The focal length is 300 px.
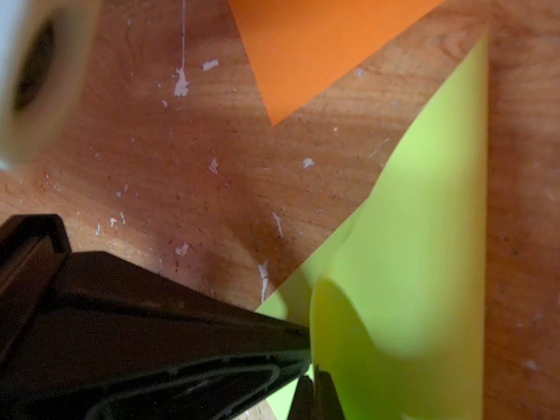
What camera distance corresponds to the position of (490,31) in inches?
3.13

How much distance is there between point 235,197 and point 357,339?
77mm

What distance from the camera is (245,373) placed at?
102mm

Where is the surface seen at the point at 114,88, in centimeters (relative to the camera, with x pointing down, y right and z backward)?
(-6.7, -9.7, -19.3)

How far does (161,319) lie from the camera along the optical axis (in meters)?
0.089

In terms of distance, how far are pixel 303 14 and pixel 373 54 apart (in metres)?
0.034

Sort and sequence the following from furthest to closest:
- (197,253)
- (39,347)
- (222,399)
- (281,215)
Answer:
(197,253) → (281,215) → (222,399) → (39,347)

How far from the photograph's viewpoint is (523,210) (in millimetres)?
74

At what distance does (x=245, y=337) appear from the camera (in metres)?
0.092

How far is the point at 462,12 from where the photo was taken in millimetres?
84

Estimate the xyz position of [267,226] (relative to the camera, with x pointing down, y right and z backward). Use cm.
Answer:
(0.7, -0.4, -12.6)

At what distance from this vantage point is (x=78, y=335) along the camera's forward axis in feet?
0.256

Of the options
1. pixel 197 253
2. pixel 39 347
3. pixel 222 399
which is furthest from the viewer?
pixel 197 253

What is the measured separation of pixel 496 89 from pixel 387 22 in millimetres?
41

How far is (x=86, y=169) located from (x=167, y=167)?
0.084 metres

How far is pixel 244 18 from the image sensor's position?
0.435 feet

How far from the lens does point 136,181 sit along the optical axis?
7.12 inches

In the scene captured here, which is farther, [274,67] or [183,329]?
[274,67]

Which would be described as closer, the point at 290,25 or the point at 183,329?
the point at 183,329

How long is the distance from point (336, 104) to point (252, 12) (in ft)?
0.186

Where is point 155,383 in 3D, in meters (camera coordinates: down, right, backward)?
(0.042, -0.032, -0.080)

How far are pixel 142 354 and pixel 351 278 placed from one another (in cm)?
6.1

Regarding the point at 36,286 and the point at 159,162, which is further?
the point at 159,162
